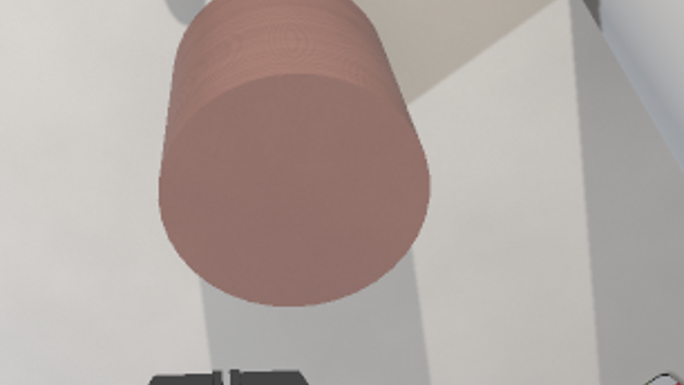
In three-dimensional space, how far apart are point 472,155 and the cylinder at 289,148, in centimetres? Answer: roughly 9.3 cm
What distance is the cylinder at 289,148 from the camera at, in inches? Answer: roughly 7.8 in
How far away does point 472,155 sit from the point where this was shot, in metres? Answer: roughly 0.277 m
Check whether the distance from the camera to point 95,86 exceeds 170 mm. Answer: yes
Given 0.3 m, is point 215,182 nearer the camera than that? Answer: yes
